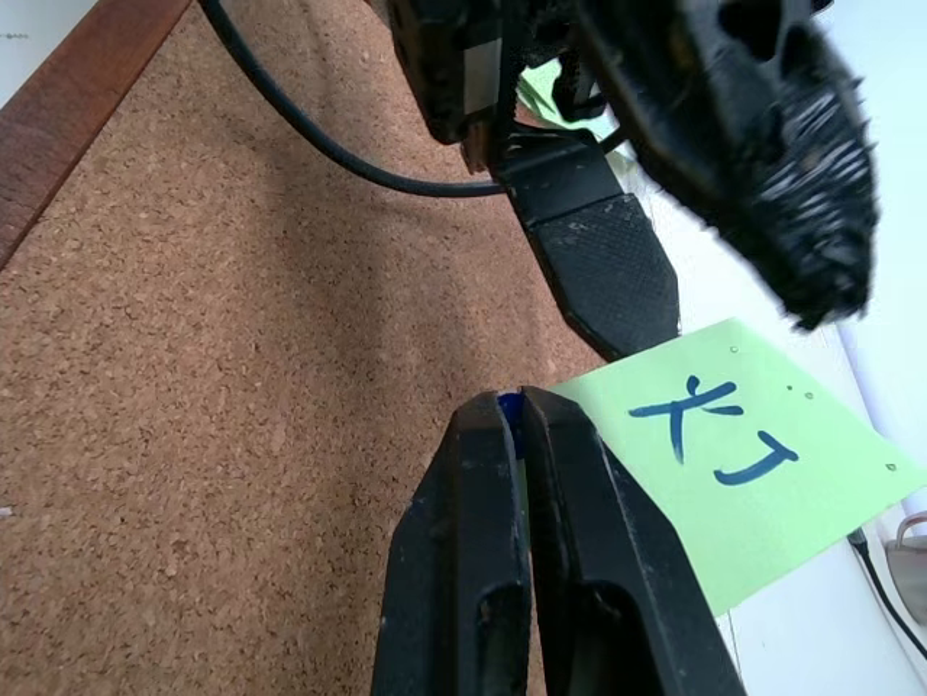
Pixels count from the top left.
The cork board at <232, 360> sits 147mm from the camera.
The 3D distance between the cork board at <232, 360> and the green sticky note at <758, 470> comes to 123mm.
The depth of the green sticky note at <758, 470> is 106mm.
